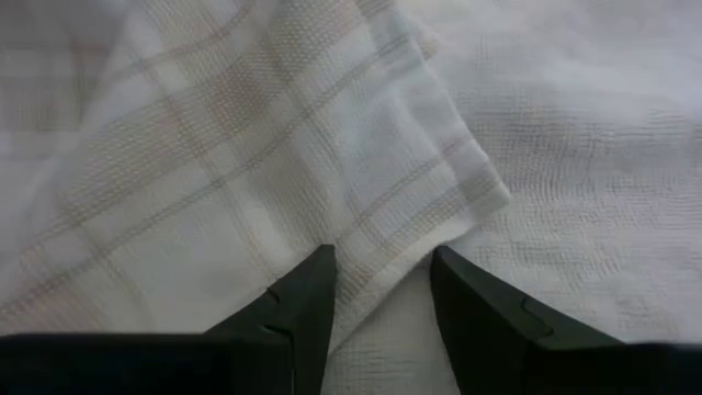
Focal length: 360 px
Projected onto the approach axis, the distance from the fingertips to the cloth at pixel <235, 132> comes to 0.030 m.
Depth aside, aligning with the cloth at pixel <235, 132> needs a move of 0.052 m left and 0.034 m up.
